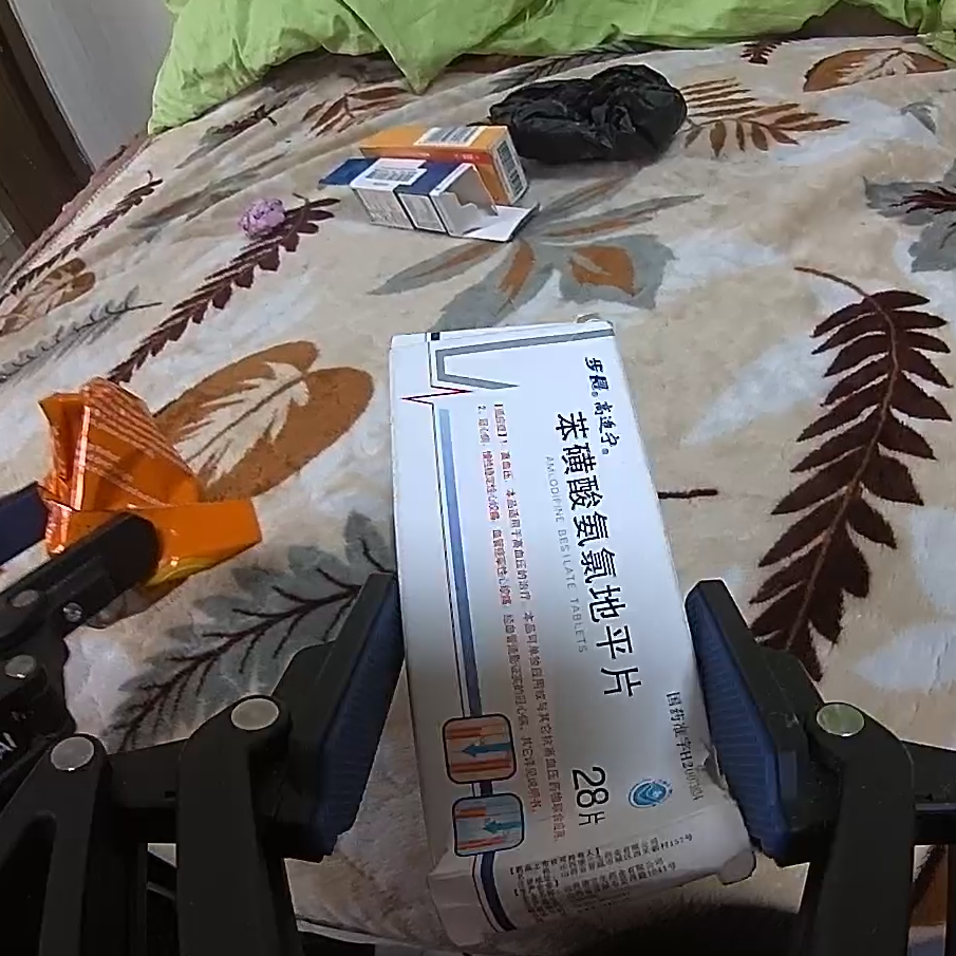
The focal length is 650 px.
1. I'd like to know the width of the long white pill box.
5.0cm
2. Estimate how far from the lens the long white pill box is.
11.2cm
